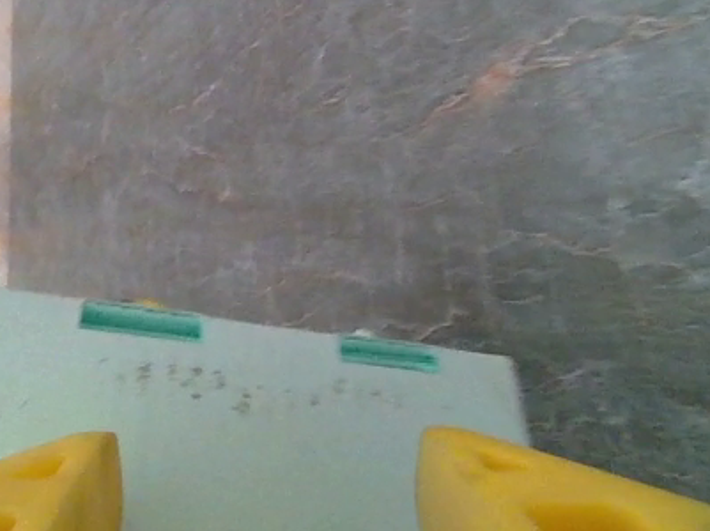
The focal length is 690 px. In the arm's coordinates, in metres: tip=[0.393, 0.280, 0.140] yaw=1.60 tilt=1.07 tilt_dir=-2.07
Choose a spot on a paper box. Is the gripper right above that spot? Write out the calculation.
Paper box: at (220, 418)
Where the gripper would land: (702, 353)
Error right in the image: about -0.015 m
Error up in the image: about 0.001 m
Image right, in the arm's axes = (cos(yaw), sin(yaw)) = (cos(1.60), sin(1.60)) = (-0.029, 1.000)
Image up, in the arm's axes = (-sin(yaw), cos(yaw)) = (-1.000, -0.029)
Move = error right * image right + error up * image up = -0.015 * (-0.029, 1.000) + 0.001 * (-1.000, -0.029) = (-0.001, -0.015) m
Goal = tip + move = (0.393, 0.280) + (-0.001, -0.015) = (0.392, 0.265) m
Distance to move = sqrt((-0.001)^2 + (-0.015)^2) = 0.015 m
Lined up (within 0.02 m)? 0.015 < 0.02, so yes
